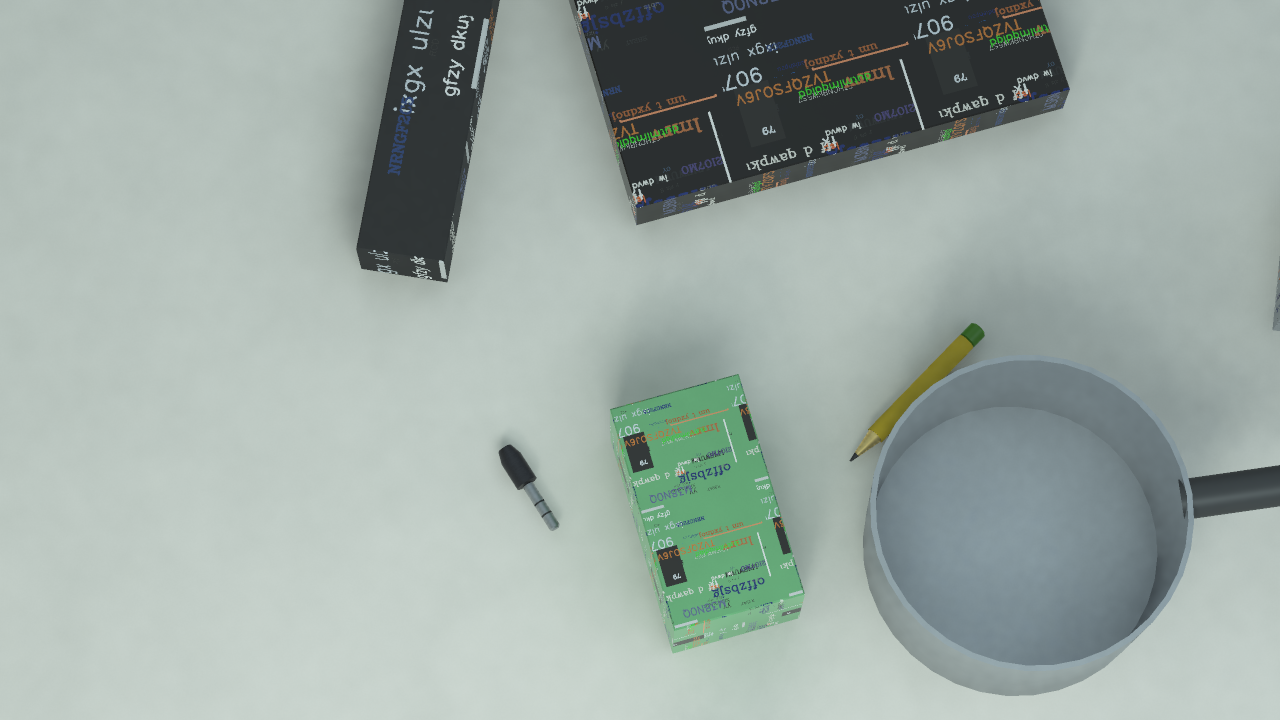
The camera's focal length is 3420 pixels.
In this image, is the box at (706, 513) narrower than 0.4 ft? Return a boolean. true
Range to the plug at (525, 482)? (Unit: feet) Roughly is fine. ~6 ft
